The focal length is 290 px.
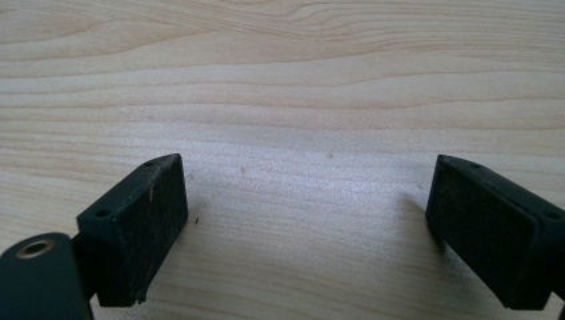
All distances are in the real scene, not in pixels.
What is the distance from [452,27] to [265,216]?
0.437 feet

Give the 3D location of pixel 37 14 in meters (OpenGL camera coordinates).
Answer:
(-0.125, 0.075, -0.148)

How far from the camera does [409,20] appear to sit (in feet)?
0.481

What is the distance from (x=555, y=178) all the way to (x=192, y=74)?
0.493 ft

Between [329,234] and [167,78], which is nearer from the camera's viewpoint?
[329,234]

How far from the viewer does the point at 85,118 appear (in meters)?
0.118

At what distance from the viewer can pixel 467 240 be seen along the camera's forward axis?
7.2cm

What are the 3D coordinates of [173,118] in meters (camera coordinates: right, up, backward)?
(-0.044, 0.017, -0.118)

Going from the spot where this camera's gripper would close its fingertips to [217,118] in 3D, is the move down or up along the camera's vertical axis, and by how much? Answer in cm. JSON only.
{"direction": "up", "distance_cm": 2.4}

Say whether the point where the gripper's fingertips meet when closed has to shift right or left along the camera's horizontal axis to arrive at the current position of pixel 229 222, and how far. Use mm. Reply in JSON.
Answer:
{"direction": "left", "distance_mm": 27}

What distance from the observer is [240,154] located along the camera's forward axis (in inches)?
4.36

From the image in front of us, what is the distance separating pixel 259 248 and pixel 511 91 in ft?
0.417

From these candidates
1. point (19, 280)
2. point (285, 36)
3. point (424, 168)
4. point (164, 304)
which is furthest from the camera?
point (285, 36)

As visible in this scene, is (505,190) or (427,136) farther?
(427,136)

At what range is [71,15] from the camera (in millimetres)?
147

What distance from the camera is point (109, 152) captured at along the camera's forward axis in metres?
0.111

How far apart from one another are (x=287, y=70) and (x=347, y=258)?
83 mm

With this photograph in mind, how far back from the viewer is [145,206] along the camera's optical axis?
6.9 cm

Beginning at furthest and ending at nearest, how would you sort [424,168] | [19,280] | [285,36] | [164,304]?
[285,36], [424,168], [164,304], [19,280]

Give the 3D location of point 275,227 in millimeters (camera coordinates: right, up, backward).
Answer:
(-2, -23, -98)

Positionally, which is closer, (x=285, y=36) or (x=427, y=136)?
(x=427, y=136)

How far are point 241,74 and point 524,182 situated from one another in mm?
119

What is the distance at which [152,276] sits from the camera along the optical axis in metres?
0.069

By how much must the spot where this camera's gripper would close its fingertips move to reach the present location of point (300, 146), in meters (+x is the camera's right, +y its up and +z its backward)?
(-0.002, 0.012, 0.000)

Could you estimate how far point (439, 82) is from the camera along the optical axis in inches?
5.05

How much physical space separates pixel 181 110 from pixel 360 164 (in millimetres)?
75

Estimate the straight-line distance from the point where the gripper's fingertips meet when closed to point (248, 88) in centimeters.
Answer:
4.6
